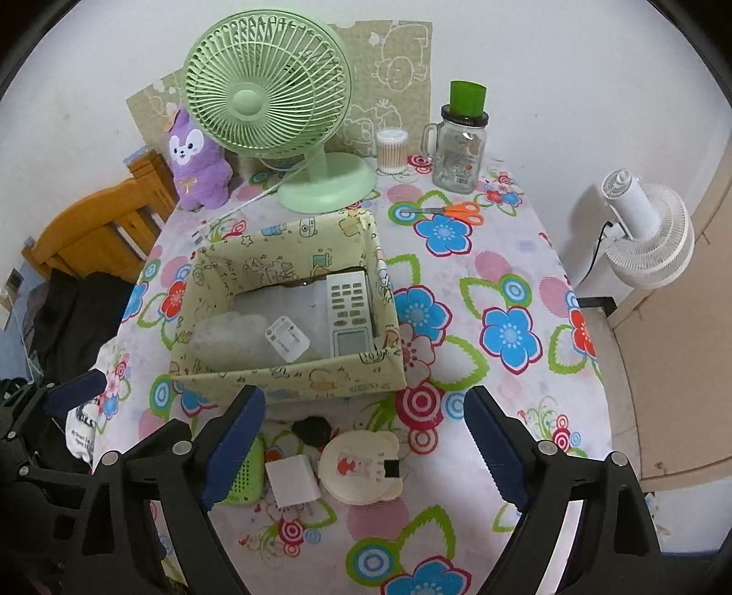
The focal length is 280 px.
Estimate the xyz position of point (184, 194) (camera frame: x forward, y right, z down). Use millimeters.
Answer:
(427, -346, -228)

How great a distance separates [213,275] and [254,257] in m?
0.053

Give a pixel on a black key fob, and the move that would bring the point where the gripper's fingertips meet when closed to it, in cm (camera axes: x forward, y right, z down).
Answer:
[314, 428], offset (12.8, -5.0, 7.7)

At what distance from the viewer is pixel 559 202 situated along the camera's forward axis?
56.9 centimetres

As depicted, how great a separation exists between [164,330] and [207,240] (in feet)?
0.567

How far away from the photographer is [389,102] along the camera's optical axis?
0.403m

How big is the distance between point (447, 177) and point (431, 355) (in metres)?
0.290

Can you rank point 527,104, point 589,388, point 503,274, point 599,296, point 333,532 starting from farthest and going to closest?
point 599,296 → point 527,104 → point 503,274 → point 589,388 → point 333,532

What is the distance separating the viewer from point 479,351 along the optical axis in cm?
28.5

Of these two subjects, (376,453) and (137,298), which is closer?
(376,453)

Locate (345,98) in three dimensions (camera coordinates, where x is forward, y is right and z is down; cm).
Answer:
(24.4, -2.0, -23.6)

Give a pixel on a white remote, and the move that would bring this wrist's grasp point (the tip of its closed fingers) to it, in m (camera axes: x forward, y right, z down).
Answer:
(350,311), offset (0.161, -0.015, -0.038)

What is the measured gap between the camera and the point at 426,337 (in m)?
0.300

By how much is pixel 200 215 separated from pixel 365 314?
413 millimetres

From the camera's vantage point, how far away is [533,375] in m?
0.264

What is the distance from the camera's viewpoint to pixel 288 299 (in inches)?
12.98

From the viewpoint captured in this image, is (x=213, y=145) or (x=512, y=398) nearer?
(x=512, y=398)

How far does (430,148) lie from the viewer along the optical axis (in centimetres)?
41.5

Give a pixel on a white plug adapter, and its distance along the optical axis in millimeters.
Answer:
(287, 339), 242 millimeters

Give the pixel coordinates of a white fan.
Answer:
(650, 234)

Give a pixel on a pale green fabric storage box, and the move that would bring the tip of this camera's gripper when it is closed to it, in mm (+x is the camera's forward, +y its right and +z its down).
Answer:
(293, 371), offset (61, -51, 4)

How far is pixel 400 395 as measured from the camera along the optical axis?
0.888 feet

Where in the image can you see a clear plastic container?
[229, 334]
